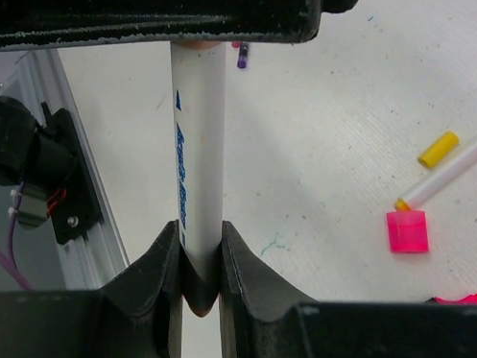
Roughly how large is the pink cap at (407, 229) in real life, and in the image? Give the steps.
Actual span ≈ 3.0 cm
Edges: (406, 211), (409, 252)
Span in pixels = sqrt((409 - 406)^2 + (252 - 211)^2) = 41 px
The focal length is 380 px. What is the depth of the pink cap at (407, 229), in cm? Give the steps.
Distance = focal length * actual span / span in pixels = 380 * 3.0 / 41 = 27.8 cm
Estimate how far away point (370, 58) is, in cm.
35.1
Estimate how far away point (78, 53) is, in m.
0.60
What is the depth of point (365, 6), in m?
0.37
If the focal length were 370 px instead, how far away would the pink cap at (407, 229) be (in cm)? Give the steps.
Distance = focal length * actual span / span in pixels = 370 * 3.0 / 41 = 27.1 cm
